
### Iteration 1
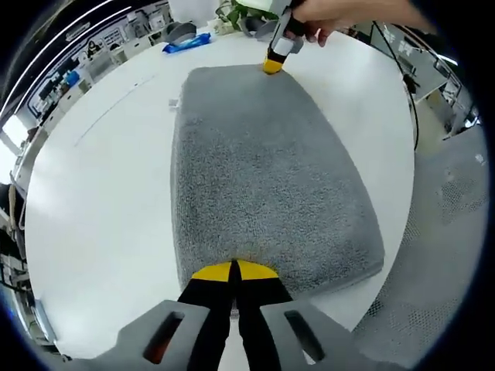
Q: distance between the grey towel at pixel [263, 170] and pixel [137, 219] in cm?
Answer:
13.5 cm.

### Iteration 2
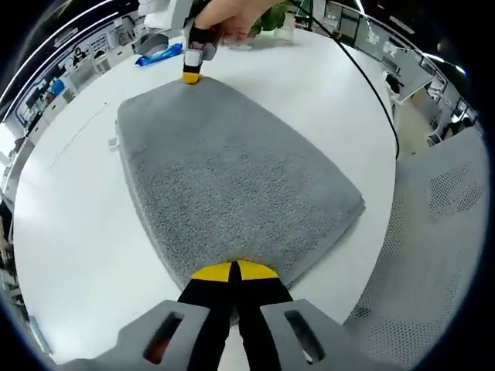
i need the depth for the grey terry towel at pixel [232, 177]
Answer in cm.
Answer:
13.6 cm.
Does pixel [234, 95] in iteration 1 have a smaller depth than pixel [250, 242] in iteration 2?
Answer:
No.

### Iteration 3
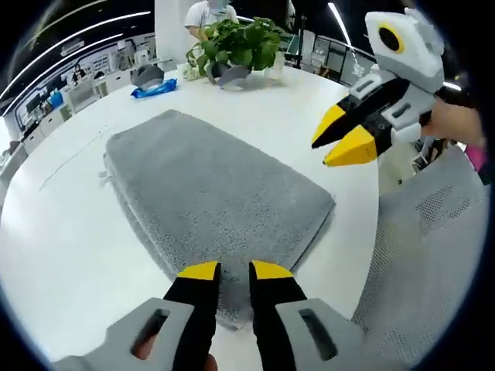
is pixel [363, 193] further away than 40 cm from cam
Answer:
No.
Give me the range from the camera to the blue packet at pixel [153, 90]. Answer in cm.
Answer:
43.5 cm.
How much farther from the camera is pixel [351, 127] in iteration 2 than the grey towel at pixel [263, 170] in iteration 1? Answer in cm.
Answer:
6.3 cm.
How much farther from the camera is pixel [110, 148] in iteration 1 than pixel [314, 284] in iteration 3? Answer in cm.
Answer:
7.0 cm.
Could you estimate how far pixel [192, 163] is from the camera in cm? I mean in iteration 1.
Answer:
13.9 cm.
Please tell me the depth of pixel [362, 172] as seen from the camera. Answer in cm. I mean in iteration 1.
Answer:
14.8 cm.
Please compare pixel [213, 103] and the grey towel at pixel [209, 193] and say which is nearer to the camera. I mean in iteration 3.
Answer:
The grey towel at pixel [209, 193].
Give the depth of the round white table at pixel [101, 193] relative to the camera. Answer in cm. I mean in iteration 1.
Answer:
16.2 cm.
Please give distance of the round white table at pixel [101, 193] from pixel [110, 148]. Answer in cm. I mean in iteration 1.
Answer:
8.2 cm.
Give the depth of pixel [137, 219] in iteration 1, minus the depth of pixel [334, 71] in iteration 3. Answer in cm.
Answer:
-448.4 cm.
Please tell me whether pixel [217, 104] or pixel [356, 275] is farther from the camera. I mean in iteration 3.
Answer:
Pixel [217, 104].
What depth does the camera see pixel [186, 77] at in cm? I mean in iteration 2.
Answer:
20.5 cm.
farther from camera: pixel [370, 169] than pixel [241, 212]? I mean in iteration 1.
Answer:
Yes.
